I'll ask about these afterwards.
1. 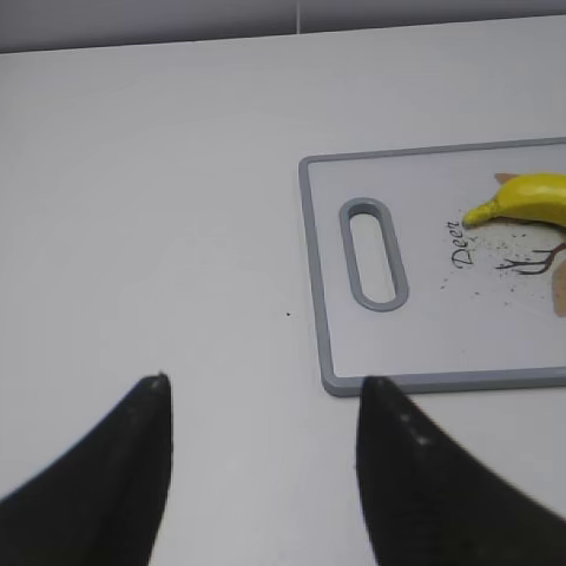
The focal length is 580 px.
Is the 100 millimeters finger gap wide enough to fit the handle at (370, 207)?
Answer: Yep
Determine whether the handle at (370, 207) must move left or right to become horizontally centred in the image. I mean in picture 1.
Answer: Left
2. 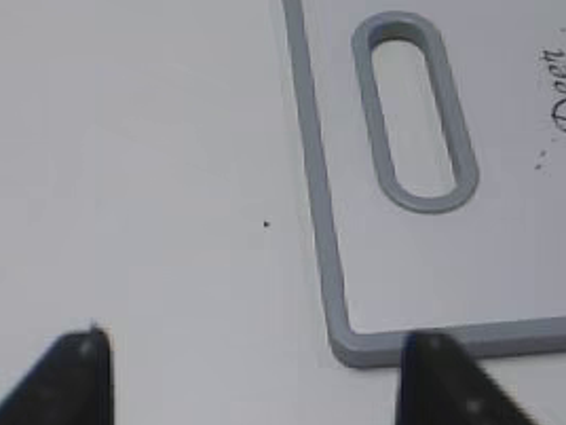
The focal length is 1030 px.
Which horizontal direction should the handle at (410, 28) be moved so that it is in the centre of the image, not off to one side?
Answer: Left
